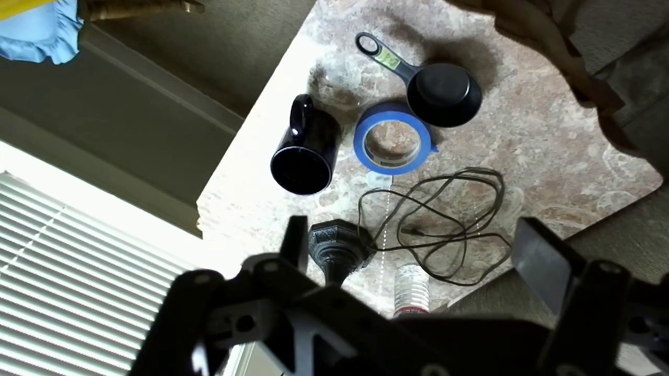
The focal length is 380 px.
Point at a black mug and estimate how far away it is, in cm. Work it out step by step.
Pixel: (323, 130)
Edges: (292, 193), (324, 110)
Size in the image = sqrt((324 - 292)**2 + (193 - 110)**2) = 89 px
Physical size ~ 12.3 cm
Distance from the camera = focal length * physical size / size in the image = 380 * 12.3 / 89 = 52.5 cm
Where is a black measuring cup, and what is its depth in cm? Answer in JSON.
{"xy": [444, 96], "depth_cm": 49.7}
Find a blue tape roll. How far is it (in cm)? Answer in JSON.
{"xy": [361, 143], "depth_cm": 53.8}
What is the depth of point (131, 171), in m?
0.912
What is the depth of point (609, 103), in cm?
62.7
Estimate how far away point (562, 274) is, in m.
0.127
